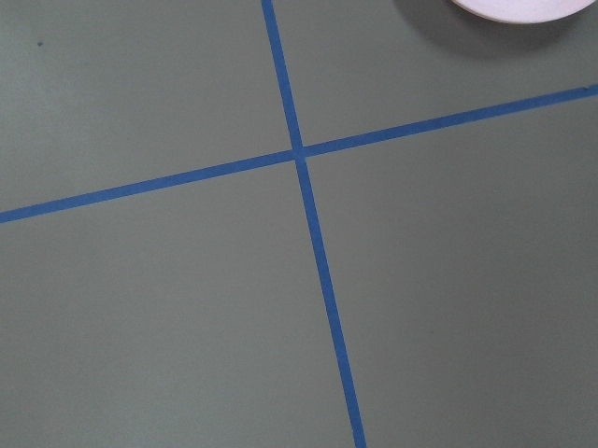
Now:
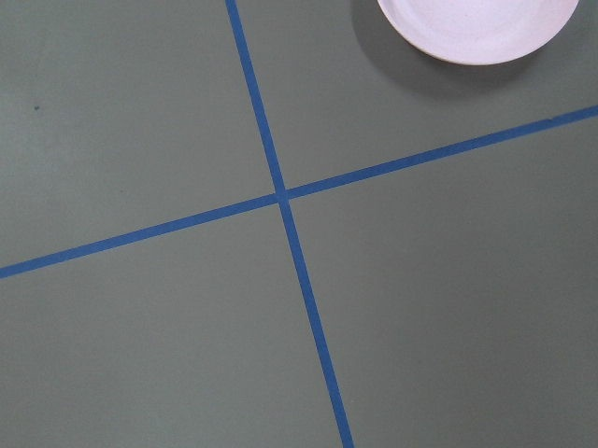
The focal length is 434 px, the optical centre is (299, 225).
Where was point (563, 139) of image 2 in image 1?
out of view
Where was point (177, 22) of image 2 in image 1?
out of view
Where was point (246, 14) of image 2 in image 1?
out of view
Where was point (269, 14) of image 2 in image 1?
out of view
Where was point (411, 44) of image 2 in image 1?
out of view
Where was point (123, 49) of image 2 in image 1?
out of view
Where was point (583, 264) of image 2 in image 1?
out of view
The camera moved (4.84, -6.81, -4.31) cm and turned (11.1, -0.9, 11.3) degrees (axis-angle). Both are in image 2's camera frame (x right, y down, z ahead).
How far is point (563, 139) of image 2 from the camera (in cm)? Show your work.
Match in image 1: out of view, so can't triangulate
Depth by eye ≈ 41.8 cm
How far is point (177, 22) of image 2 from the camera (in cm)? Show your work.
Match in image 1: out of view, so can't triangulate
Depth by eye ≈ 45.2 cm
